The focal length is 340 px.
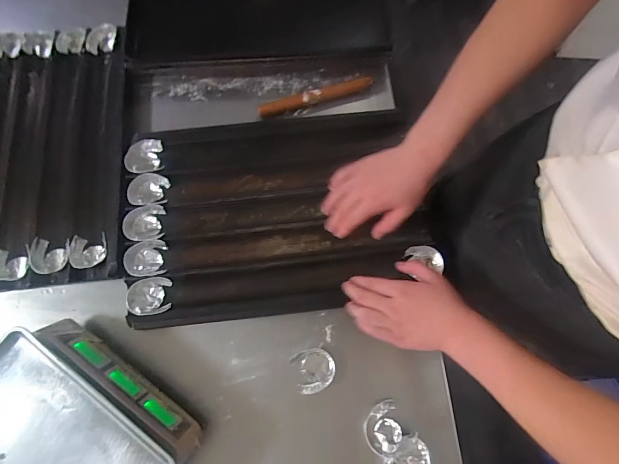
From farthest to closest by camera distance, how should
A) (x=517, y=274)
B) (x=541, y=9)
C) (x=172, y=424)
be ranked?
(x=172, y=424)
(x=517, y=274)
(x=541, y=9)

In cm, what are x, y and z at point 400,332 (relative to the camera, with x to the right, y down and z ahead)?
(12.8, 14.1, 47.8)

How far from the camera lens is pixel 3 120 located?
0.770 m

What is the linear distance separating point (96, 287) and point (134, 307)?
4.22 inches

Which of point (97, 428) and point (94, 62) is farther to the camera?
point (94, 62)

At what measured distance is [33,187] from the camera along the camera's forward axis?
2.658 ft

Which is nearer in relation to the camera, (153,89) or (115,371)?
(115,371)

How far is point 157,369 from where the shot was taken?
632 mm

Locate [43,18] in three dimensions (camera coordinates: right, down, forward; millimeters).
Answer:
(-654, -524, 835)

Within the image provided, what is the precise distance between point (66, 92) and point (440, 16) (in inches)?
89.04

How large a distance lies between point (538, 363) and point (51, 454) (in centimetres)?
66.5

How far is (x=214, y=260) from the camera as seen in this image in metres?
0.678

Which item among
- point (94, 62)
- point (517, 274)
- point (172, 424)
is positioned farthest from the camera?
point (94, 62)

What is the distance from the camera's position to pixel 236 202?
69.3 cm

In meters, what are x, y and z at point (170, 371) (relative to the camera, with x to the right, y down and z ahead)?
(-0.257, 0.259, 0.631)

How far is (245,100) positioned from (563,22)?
594 mm

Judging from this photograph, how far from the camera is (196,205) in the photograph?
68.4cm

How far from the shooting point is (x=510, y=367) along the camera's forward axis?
378 mm

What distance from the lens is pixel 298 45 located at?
1956 mm

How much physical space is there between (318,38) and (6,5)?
156.2 centimetres

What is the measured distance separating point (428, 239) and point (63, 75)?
884 millimetres

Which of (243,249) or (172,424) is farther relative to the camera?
(243,249)

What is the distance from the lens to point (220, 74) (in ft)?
2.656
